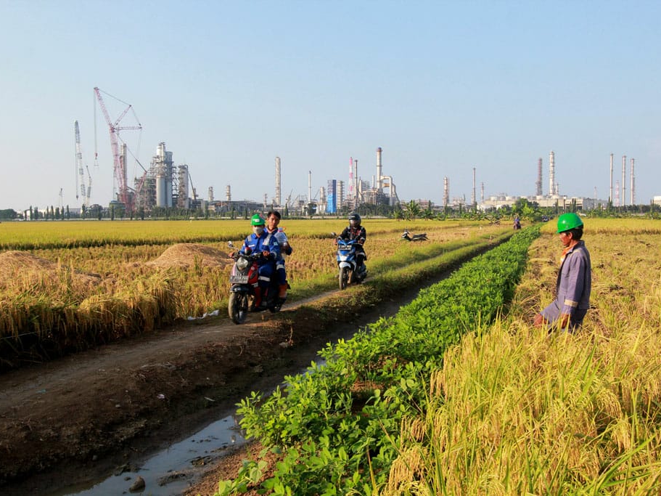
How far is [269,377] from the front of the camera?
6557 mm

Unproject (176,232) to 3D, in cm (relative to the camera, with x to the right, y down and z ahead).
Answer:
(-1132, -117, 3777)

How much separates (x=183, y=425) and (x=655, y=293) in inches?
261

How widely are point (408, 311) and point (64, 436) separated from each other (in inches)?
194

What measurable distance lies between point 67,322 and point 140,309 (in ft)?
4.31

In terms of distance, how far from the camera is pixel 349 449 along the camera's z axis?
3.66 metres

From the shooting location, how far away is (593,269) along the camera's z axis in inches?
602

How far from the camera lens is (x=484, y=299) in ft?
26.7

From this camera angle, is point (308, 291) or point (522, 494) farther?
point (308, 291)

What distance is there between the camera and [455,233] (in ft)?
140

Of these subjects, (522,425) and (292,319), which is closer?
(522,425)

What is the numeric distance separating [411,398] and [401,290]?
1002 centimetres

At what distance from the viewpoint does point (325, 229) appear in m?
45.0

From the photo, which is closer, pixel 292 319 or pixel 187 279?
pixel 292 319

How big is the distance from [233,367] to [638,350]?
183 inches

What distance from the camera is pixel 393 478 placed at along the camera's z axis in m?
2.97

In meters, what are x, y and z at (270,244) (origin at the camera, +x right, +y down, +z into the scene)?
(-1.08, -0.06, 9.15)

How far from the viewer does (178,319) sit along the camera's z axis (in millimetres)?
9007

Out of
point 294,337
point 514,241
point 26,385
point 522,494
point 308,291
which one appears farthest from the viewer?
point 514,241

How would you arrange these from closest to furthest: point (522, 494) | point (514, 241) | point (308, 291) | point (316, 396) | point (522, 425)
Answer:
1. point (522, 494)
2. point (522, 425)
3. point (316, 396)
4. point (308, 291)
5. point (514, 241)

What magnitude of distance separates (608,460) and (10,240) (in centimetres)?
2931

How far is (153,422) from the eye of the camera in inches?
200

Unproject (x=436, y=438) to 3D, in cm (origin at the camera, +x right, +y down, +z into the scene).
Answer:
(64, 115, 305)
